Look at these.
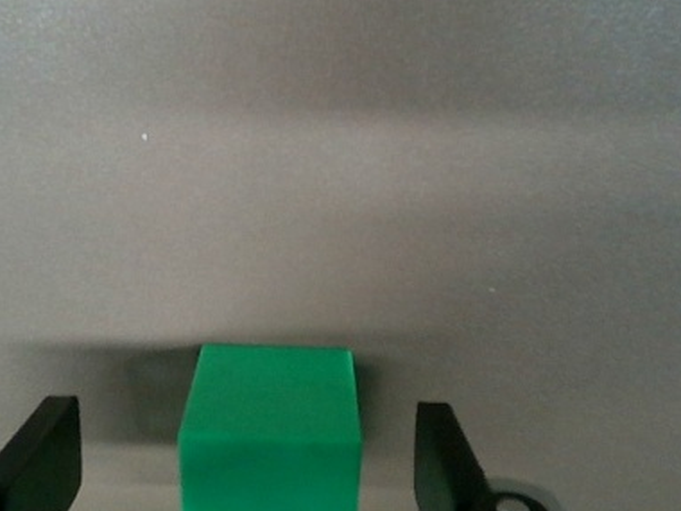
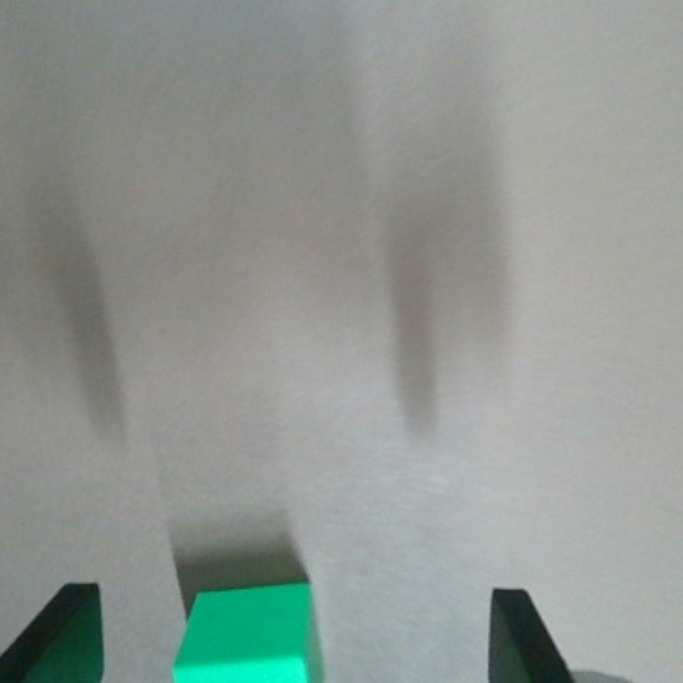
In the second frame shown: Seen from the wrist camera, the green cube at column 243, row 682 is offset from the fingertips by 0.6 inches left.
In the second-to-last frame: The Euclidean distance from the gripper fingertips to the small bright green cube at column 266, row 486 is 1.5 inches.
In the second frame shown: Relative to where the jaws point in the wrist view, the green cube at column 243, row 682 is 0.8 inches down.
